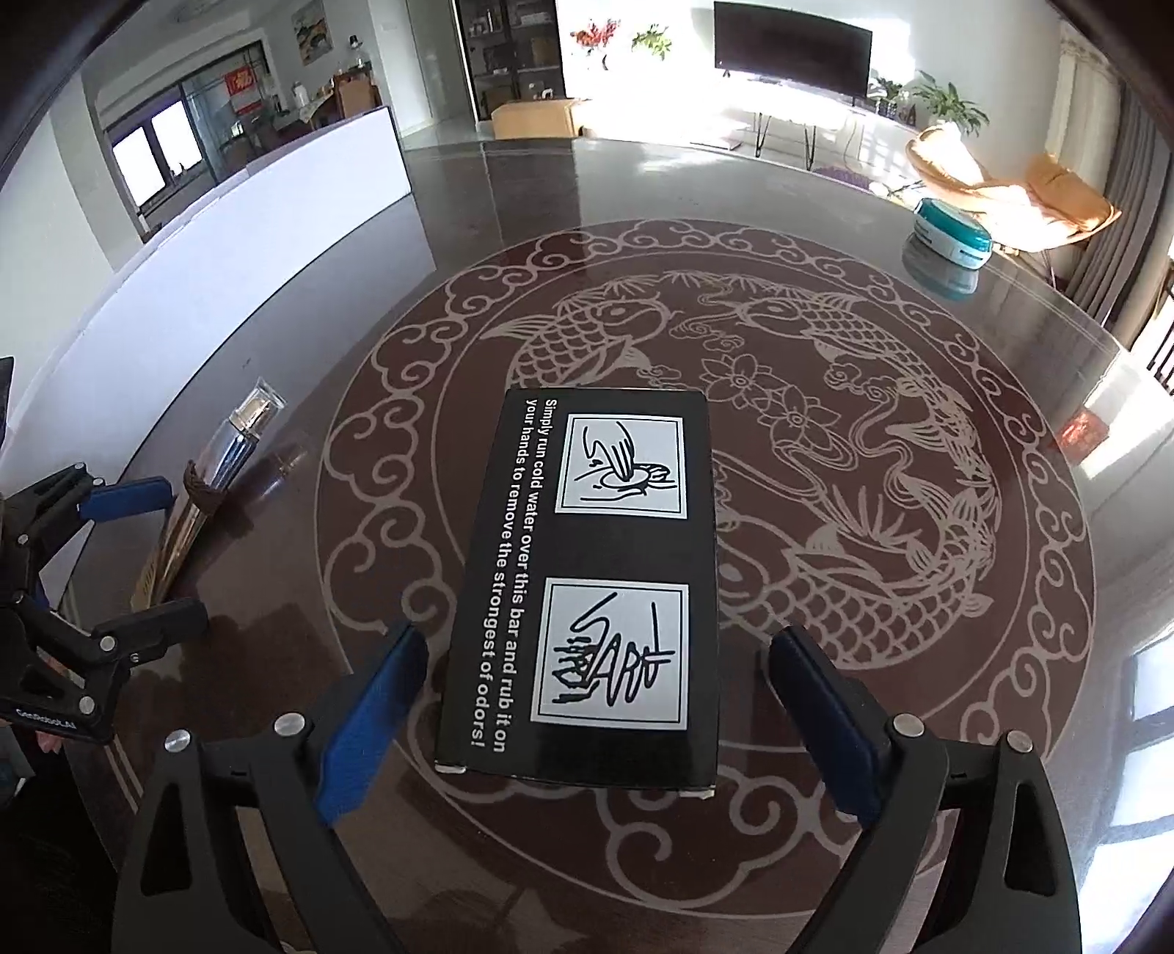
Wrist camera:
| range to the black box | 96 mm. |
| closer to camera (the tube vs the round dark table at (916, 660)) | The round dark table. |
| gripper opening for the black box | 56 mm. |
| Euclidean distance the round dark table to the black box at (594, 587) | 107 mm. |
